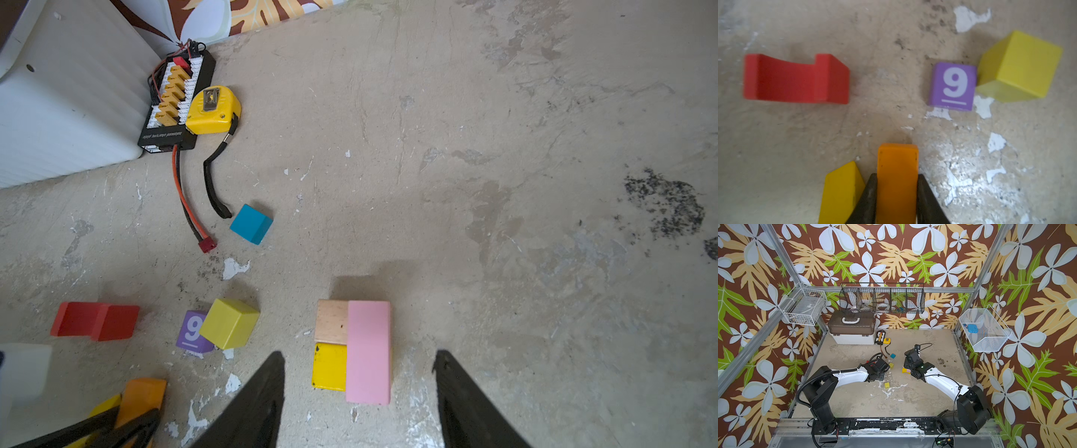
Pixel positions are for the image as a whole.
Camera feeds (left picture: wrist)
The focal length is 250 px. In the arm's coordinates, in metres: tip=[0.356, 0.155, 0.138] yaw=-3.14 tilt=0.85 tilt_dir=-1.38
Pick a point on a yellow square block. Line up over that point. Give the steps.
Yellow square block: pixel (329, 366)
Where the gripper would land: (380, 347)
Offset right in the picture: about -0.040 m
Offset up in the picture: about -0.013 m
Picture right, in the arm's axes = (cos(yaw), sin(yaw)) = (cos(-3.14), sin(-3.14)) = (-1.000, -0.002)
Picture up, in the arm's axes = (-sin(yaw), cos(yaw)) = (0.002, -1.000)
Move = offset right * picture right + offset up * picture up = -0.040 * (-1.000, -0.002) + (-0.013) * (0.002, -1.000) = (0.040, 0.013) m
New position = tip + move = (0.356, 0.155) + (0.040, 0.013) = (0.396, 0.168) m
Length of the move = sqrt(0.040^2 + 0.013^2) = 0.042 m
Already lined up (within 0.02 m)? 0.042 >= 0.02, so no
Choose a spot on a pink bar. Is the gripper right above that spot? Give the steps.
Pink bar: pixel (368, 349)
Where the gripper would land: (380, 347)
Offset right in the picture: about -0.008 m
Offset up in the picture: about -0.001 m
Picture right, in the arm's axes = (cos(yaw), sin(yaw)) = (cos(-3.14), sin(-3.14)) = (-1.000, -0.002)
Picture up, in the arm's axes = (-sin(yaw), cos(yaw)) = (0.002, -1.000)
Move = offset right * picture right + offset up * picture up = -0.008 * (-1.000, -0.002) + (-0.001) * (0.002, -1.000) = (0.008, 0.001) m
New position = tip + move = (0.356, 0.155) + (0.008, 0.001) = (0.364, 0.156) m
Length of the move = sqrt(0.008^2 + 0.001^2) = 0.008 m
Lined up (within 0.02 m)? 0.008 < 0.02, so yes
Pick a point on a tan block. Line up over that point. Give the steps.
Tan block: pixel (331, 321)
Where the gripper would land: (380, 347)
Offset right in the picture: about -0.039 m
Offset up in the picture: about 0.016 m
Picture right, in the arm's axes = (cos(yaw), sin(yaw)) = (cos(-3.14), sin(-3.14)) = (-1.000, -0.002)
Picture up, in the arm's axes = (-sin(yaw), cos(yaw)) = (0.002, -1.000)
Move = offset right * picture right + offset up * picture up = -0.039 * (-1.000, -0.002) + 0.016 * (0.002, -1.000) = (0.039, -0.016) m
New position = tip + move = (0.356, 0.155) + (0.039, -0.016) = (0.395, 0.139) m
Length of the move = sqrt(0.039^2 + (-0.016)^2) = 0.042 m
Already lined up (within 0.02 m)? 0.042 >= 0.02, so no
